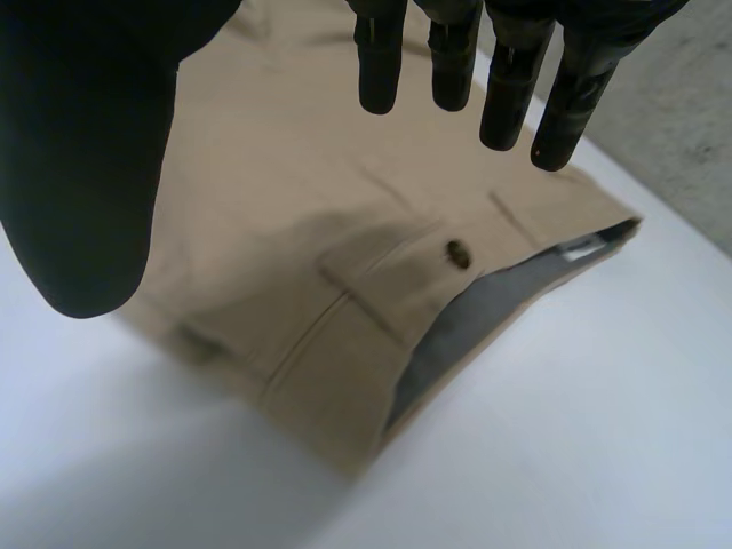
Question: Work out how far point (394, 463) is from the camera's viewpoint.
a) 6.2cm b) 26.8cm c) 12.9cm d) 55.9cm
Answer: b

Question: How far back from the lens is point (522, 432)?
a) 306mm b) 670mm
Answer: a

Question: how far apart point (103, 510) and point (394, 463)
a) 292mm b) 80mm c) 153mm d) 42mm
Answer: c

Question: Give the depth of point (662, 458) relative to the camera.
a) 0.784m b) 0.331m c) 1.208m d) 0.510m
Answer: b

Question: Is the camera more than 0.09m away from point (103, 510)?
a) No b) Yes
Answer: b

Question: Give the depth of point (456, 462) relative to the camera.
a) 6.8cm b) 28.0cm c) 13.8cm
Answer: b

